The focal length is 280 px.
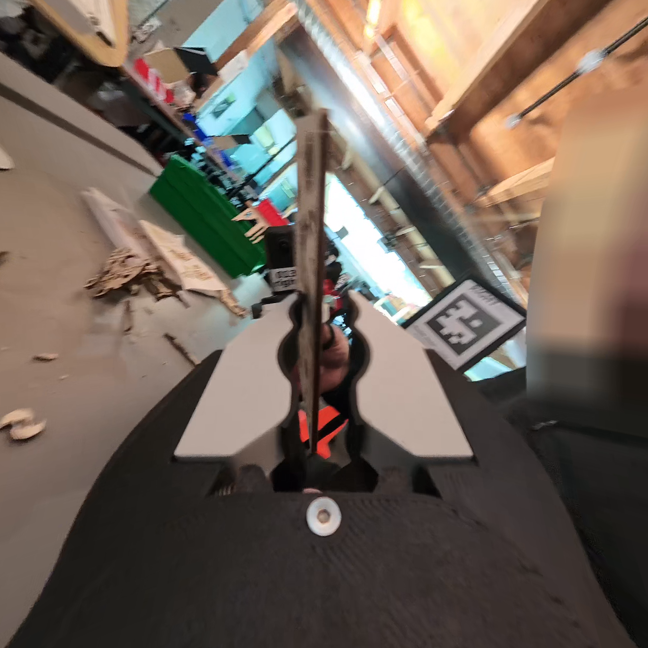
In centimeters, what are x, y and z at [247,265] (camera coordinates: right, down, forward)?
(-18.6, -14.5, 68.4)

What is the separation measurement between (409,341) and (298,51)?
556.0cm

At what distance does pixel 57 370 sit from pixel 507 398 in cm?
44.6

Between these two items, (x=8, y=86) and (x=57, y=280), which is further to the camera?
(x=8, y=86)

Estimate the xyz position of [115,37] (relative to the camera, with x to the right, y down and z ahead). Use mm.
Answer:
(-242, -334, 324)

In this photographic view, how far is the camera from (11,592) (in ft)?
0.404

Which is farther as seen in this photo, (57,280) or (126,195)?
(126,195)

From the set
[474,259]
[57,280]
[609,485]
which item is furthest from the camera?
[474,259]

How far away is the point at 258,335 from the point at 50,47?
112.77 inches

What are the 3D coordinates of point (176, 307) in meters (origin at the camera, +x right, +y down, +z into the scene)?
(-0.208, -0.025, 0.393)

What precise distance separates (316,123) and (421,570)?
0.396 ft

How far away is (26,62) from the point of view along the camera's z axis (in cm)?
210.0

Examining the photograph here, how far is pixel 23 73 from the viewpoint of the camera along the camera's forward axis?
0.516 m

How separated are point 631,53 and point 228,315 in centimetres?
331.1

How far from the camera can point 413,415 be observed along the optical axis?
0.236ft

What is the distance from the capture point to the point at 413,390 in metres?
0.079

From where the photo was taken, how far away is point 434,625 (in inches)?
1.51

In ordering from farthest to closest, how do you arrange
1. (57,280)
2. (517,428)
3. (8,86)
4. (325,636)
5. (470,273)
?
(470,273), (8,86), (517,428), (57,280), (325,636)

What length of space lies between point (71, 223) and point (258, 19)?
516.3 centimetres

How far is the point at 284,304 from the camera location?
0.392ft

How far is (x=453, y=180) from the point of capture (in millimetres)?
4121

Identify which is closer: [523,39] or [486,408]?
[486,408]

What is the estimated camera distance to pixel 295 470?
1.060ft
